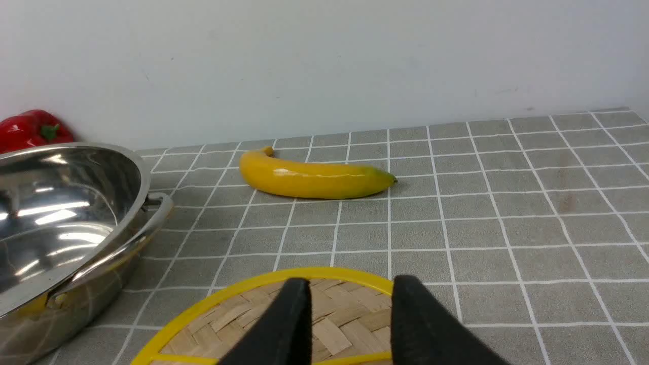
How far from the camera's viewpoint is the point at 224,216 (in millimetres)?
446

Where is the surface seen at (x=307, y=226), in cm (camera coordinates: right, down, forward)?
(-2.5, 3.2, 41.5)

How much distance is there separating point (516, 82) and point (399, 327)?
488mm

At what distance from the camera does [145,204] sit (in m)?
0.35

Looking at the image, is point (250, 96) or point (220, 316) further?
point (250, 96)

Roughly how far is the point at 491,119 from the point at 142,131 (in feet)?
1.44

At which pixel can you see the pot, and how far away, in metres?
(61, 203), 0.466 metres

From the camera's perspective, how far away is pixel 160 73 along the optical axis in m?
0.55

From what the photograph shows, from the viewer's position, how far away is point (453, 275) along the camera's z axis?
0.34m

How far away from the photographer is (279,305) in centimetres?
9.7

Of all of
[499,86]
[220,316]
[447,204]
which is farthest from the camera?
[499,86]

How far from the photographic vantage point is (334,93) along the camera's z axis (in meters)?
0.55

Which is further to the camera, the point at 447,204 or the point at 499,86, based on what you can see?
the point at 499,86

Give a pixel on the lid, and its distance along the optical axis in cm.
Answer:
[228,315], 30.0 cm

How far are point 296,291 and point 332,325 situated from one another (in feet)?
0.60

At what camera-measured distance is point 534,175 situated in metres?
0.43

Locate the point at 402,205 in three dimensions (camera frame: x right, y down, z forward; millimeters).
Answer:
(62, 13, 421)

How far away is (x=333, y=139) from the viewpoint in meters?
0.56

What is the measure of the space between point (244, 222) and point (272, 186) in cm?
4.6
